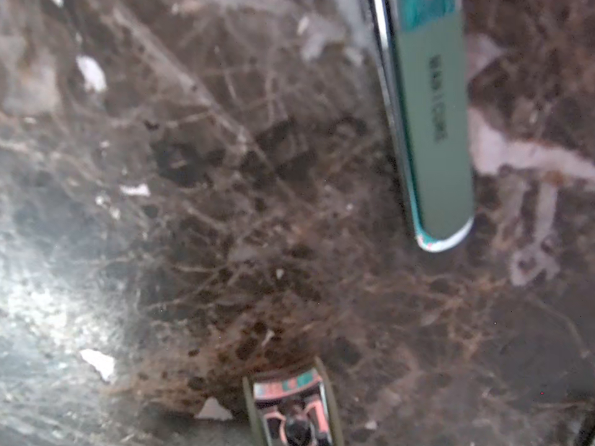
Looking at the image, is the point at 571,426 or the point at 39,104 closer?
the point at 39,104

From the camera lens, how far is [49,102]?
71 millimetres

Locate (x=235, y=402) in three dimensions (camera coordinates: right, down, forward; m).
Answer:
(-0.015, 0.039, 0.092)

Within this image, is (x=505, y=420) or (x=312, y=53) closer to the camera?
(x=312, y=53)

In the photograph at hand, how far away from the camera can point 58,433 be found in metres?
0.086

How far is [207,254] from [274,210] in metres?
0.016

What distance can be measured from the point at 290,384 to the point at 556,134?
70 millimetres

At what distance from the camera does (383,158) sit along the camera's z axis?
8.5cm

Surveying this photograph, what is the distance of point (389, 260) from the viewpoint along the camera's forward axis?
9.0cm

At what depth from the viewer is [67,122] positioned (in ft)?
0.238

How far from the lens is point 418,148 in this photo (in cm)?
7.8

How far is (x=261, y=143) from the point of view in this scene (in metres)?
0.080

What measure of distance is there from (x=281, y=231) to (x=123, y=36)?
4.3 centimetres

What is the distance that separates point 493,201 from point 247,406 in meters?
0.065

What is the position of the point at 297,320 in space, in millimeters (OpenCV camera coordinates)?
(-1, 20, 90)

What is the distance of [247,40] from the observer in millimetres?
76

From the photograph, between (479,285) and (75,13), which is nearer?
(75,13)

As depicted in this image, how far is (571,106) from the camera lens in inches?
3.52

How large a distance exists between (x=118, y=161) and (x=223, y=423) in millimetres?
59

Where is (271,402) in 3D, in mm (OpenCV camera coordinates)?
(-6, 36, 87)
